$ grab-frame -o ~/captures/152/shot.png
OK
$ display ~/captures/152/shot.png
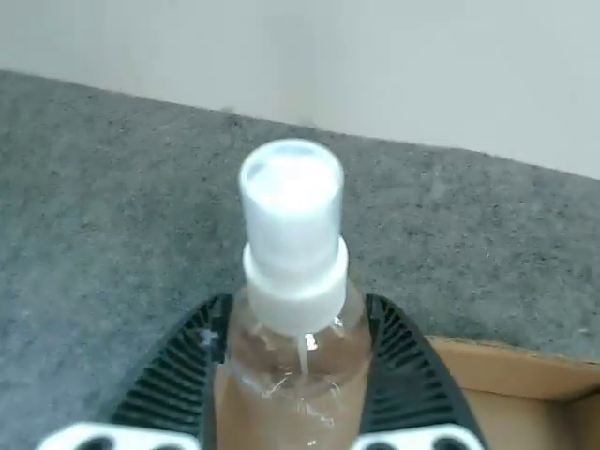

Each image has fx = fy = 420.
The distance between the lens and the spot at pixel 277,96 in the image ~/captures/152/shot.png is 0.29m.
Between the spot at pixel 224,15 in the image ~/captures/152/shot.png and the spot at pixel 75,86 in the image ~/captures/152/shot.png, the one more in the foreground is the spot at pixel 224,15 in the image ~/captures/152/shot.png.
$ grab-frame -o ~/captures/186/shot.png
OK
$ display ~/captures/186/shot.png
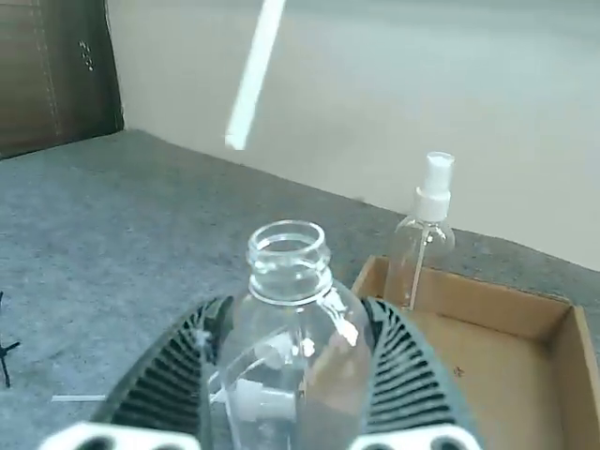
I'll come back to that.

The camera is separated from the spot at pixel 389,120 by 0.47m.
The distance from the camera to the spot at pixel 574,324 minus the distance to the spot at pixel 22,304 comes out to -0.05m.
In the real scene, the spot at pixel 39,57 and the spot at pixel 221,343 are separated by 0.67m, point to point.
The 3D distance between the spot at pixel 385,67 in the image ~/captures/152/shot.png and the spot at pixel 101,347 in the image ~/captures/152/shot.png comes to 0.22m.
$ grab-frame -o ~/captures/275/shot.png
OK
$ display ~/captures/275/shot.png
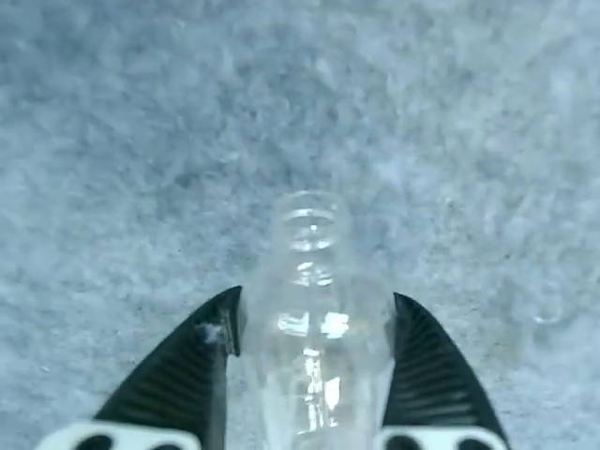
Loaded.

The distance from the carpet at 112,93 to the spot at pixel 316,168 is 0.05m.
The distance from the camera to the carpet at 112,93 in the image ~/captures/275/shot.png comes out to 0.11m.
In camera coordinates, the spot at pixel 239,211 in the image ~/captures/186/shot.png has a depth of 0.49m.
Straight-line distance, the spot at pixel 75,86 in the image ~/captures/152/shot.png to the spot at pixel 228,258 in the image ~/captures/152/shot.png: 0.23m.
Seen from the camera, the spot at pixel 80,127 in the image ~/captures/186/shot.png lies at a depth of 0.68m.
